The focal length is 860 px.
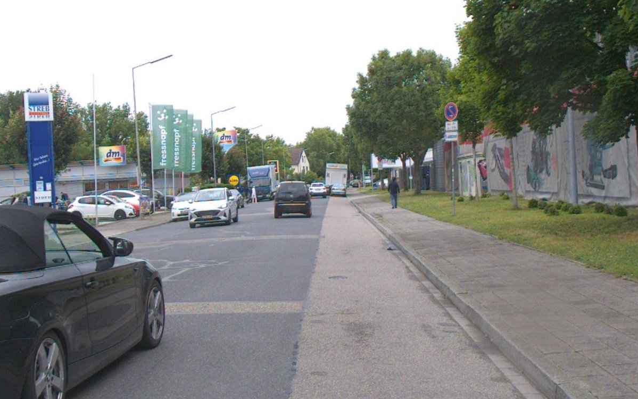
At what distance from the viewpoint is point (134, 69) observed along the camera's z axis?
49.0m

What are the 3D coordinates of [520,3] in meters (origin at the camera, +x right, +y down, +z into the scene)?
(4.14, -3.83, 17.72)

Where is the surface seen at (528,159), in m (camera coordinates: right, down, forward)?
(9.61, -1.74, 39.82)

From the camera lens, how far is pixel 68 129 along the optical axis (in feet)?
141

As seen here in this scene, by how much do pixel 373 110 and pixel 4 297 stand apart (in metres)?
57.5

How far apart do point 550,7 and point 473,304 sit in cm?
863

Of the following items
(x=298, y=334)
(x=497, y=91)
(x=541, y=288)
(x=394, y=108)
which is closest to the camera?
(x=298, y=334)

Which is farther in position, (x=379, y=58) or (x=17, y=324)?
(x=379, y=58)

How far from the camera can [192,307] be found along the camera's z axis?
1058cm

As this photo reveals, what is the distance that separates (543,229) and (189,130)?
45.4 meters

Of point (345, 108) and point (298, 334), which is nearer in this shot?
point (298, 334)

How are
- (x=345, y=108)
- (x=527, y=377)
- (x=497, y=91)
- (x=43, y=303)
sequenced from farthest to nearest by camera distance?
1. (x=345, y=108)
2. (x=497, y=91)
3. (x=527, y=377)
4. (x=43, y=303)

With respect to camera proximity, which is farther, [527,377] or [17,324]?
[527,377]

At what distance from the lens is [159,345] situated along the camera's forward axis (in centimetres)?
805

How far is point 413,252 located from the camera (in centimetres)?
1781

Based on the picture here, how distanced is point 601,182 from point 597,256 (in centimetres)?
1666

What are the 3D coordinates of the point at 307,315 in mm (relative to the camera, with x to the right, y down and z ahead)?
(-139, 1268, 9932)

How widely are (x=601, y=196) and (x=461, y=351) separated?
880 inches

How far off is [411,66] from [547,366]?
2209 inches

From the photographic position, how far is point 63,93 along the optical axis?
3966cm

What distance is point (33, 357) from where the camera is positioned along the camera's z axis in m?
5.18

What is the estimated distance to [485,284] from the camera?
460 inches

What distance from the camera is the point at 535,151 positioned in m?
38.5
